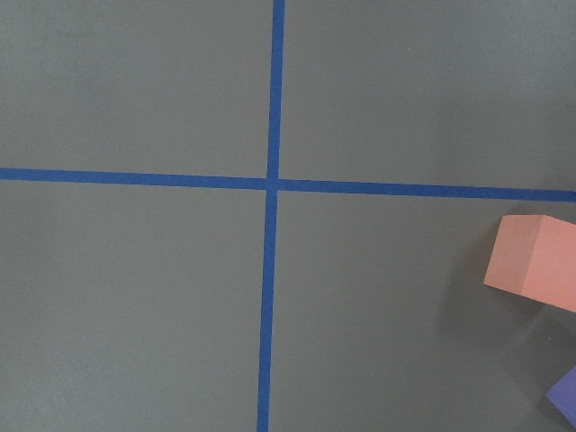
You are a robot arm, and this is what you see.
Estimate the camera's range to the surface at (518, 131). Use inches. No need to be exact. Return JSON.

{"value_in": 14}

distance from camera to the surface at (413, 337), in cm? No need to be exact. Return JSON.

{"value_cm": 36}

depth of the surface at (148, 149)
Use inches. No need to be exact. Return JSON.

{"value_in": 14}

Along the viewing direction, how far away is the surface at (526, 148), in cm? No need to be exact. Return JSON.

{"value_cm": 36}

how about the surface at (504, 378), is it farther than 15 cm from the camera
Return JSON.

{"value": true}

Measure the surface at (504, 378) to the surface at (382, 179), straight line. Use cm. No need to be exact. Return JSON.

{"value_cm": 20}

